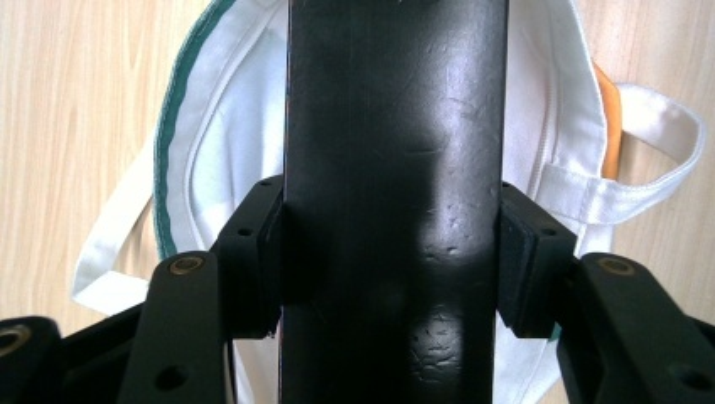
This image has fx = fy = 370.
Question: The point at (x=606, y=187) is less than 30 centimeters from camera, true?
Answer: yes

